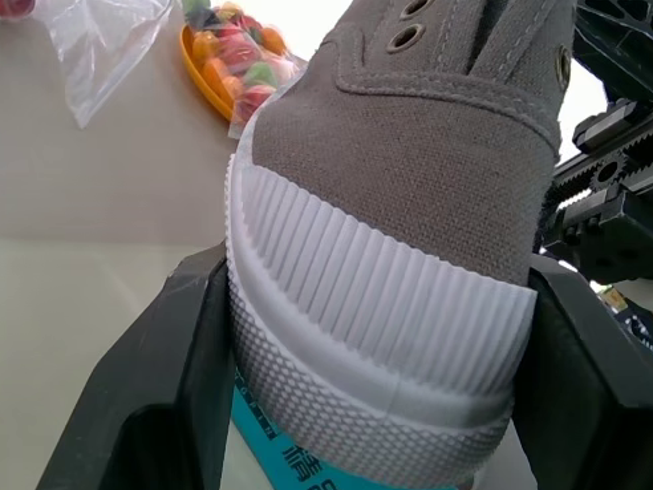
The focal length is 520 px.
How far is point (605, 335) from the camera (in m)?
0.067
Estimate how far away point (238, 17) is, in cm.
54.0
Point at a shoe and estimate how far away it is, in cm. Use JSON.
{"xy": [414, 169], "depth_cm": 7.3}
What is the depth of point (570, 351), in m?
0.066
